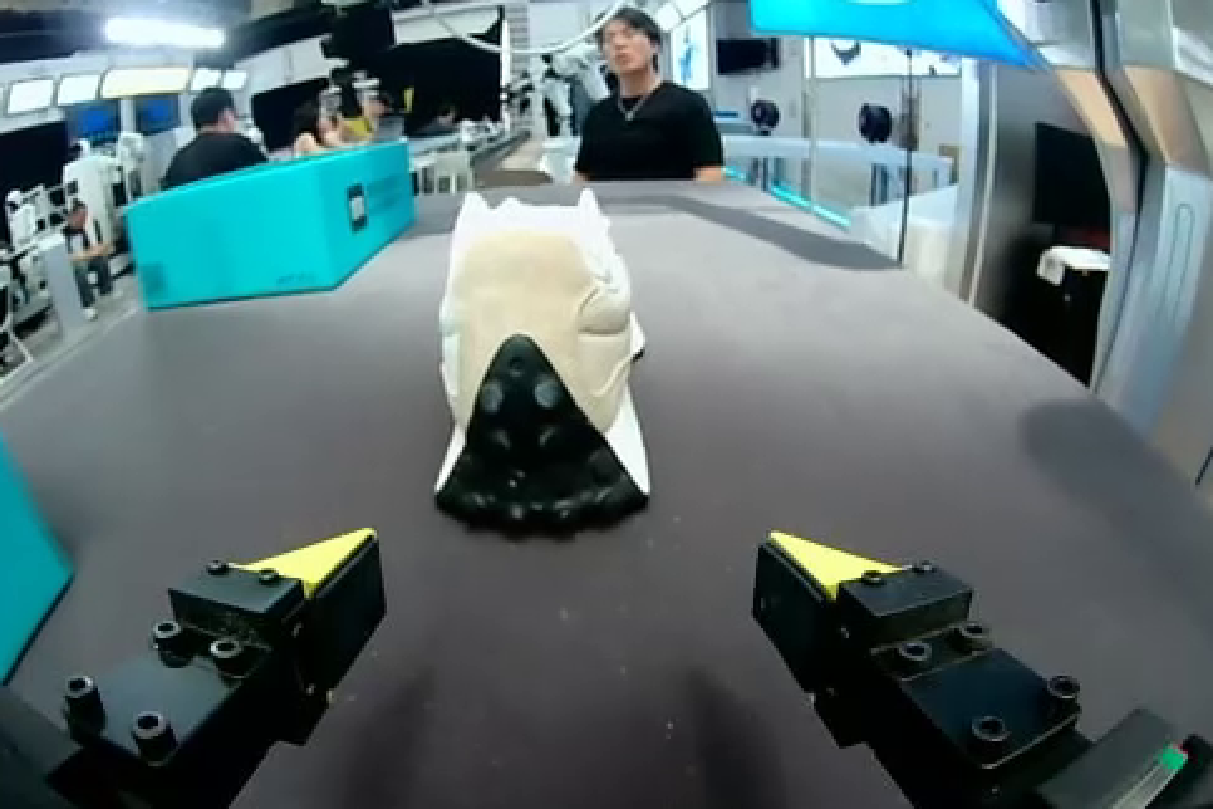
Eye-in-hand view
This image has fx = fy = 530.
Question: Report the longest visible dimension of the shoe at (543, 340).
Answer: around 0.125 m

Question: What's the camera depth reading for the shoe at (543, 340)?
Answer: around 0.186 m

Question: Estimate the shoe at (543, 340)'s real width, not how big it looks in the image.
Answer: around 0.072 m

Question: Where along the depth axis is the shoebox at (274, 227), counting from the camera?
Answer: around 0.497 m

